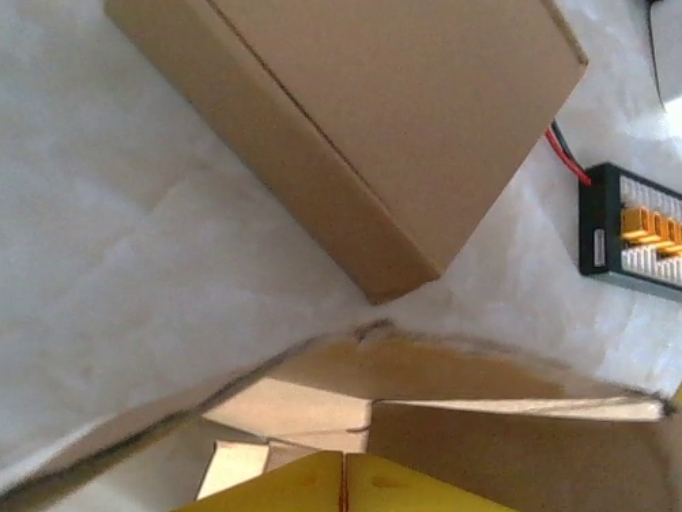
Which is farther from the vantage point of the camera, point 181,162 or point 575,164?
point 575,164

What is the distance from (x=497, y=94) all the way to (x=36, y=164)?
0.581 feet

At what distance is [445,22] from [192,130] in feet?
0.355

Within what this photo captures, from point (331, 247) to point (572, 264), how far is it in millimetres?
163

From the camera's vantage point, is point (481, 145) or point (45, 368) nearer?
point (45, 368)

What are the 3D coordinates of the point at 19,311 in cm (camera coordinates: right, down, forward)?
(-10.4, 1.8, 17.2)

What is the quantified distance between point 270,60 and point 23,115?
0.086 metres

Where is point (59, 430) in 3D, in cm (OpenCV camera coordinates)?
(-9.2, 5.7, 17.1)

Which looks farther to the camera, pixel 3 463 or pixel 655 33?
pixel 655 33

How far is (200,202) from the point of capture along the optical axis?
208mm

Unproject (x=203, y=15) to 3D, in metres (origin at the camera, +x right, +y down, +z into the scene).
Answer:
(-0.043, -0.074, 0.169)

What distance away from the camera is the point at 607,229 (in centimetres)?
30.6

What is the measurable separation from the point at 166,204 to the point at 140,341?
2.01 inches

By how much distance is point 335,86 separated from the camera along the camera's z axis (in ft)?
0.606

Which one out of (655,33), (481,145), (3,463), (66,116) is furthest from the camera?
(655,33)

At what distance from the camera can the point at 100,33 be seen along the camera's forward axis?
200 mm

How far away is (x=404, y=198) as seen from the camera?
19.2 centimetres

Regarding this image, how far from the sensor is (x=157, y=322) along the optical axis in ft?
0.630

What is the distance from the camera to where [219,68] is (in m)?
0.182

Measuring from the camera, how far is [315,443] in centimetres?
21.3

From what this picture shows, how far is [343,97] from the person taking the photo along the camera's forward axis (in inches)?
7.31

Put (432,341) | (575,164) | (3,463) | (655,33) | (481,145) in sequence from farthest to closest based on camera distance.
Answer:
(655,33) > (575,164) > (432,341) > (481,145) > (3,463)

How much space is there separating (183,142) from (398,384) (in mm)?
136
